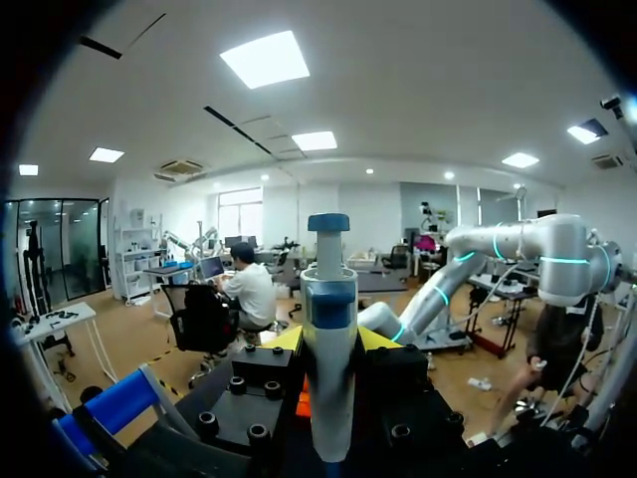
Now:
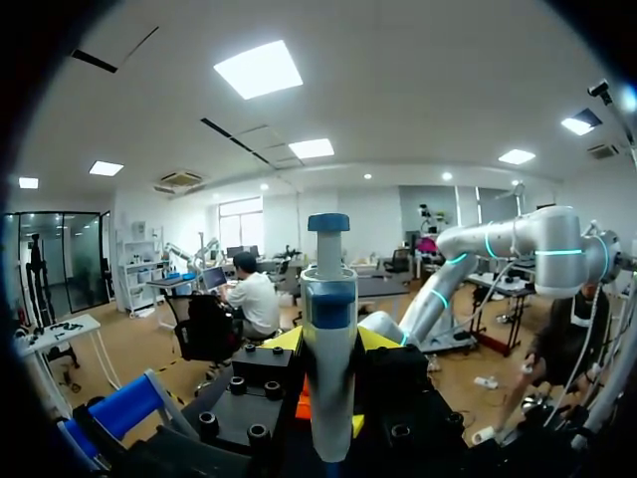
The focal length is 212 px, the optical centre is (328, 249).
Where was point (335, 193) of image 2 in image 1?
[337, 186]
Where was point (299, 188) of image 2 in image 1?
[300, 180]
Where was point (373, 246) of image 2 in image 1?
[372, 241]
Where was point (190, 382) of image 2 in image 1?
[184, 373]
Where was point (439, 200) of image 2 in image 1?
[439, 198]
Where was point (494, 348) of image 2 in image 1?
[488, 349]
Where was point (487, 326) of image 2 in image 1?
[482, 327]
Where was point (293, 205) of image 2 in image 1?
[293, 197]
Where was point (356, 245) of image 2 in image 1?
[356, 241]
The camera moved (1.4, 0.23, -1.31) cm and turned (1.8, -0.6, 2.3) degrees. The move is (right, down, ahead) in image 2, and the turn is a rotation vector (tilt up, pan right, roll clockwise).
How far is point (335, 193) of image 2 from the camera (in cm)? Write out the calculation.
Match in image 1: (337, 186)
Lens distortion: small
Corrected for the turn = (337, 186) rotated by (-1.8, 0.6, -2.3) degrees = (337, 193)
Disparity in x = 337 - 335 = 2 px, too small to triangulate
Depth by eye ≈ 524.7 cm
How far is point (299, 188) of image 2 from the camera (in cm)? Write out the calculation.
Match in image 1: (300, 180)
Lens distortion: small
Corrected for the turn = (300, 180) rotated by (-1.8, 0.6, -2.3) degrees = (300, 188)
Disparity in x = 300 - 299 = 1 px, too small to triangulate
Depth by eye ≈ 509.9 cm
